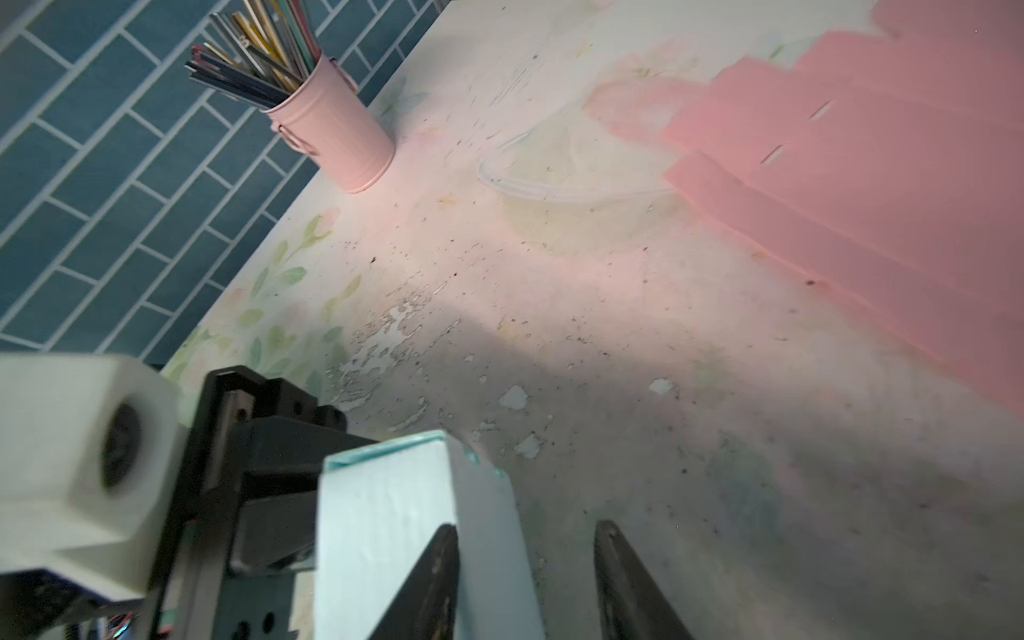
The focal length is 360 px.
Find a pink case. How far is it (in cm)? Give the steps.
Location: (325, 123)
Edge pixels: (310, 156), (362, 104)
Span in pixels = sqrt((362 - 310)^2 + (156 - 104)^2) = 74 px
True span ≈ 8.4 cm
Distance from the camera = focal length * true span / span in pixels = 360 * 8.4 / 74 = 40.9 cm
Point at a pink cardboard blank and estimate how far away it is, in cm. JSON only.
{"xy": [933, 316], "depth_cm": 18.8}
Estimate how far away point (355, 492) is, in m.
0.11
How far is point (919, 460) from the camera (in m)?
0.17
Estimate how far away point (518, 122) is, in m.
0.40
